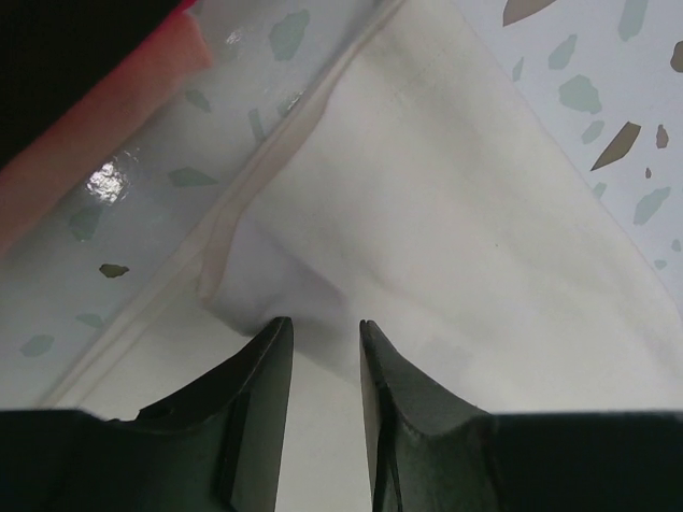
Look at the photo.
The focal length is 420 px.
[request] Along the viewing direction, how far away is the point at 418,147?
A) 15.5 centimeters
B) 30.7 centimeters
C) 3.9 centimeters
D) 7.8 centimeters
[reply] A)
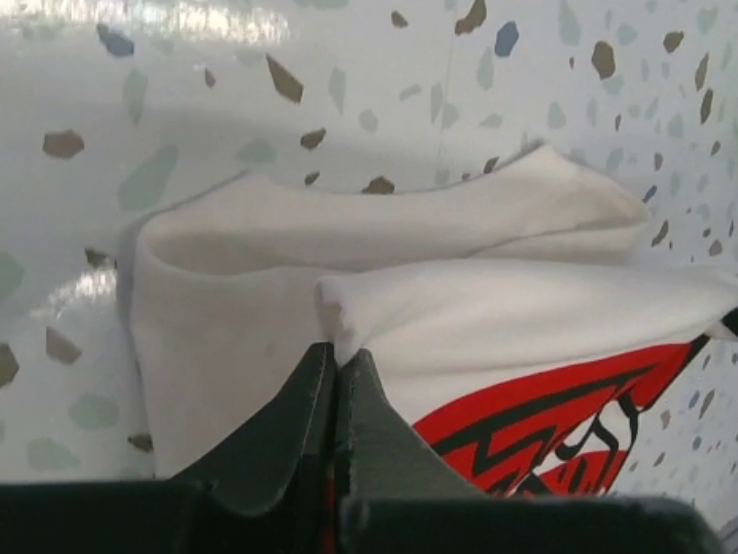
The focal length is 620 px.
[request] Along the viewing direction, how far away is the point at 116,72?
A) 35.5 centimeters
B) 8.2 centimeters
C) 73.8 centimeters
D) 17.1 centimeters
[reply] D)
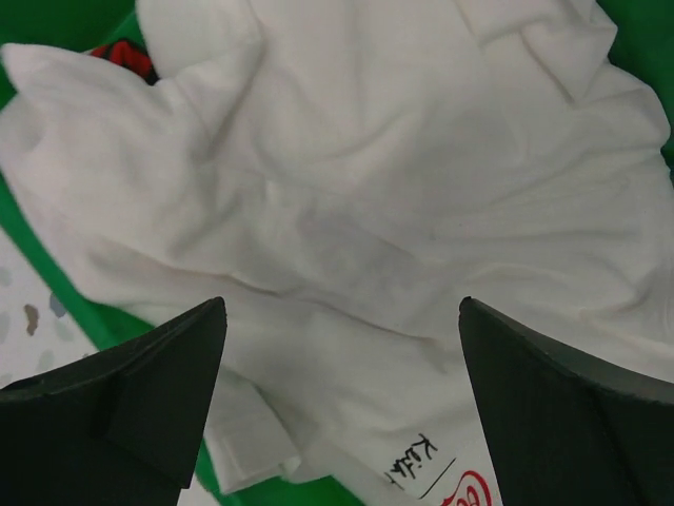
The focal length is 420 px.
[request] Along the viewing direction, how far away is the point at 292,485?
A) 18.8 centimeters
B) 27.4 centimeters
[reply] A)
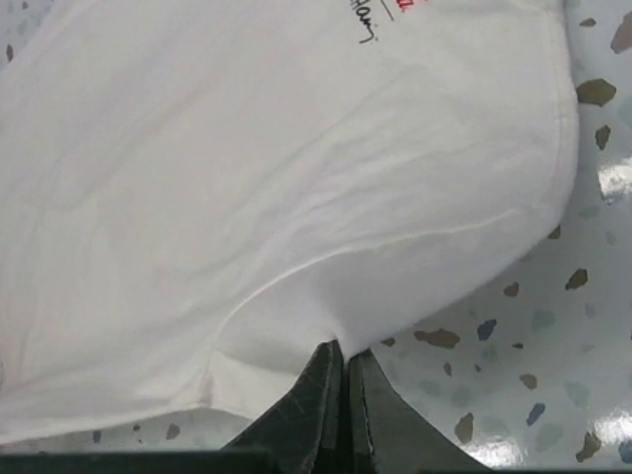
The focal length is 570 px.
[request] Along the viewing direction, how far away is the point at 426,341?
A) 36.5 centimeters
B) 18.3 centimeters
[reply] A)
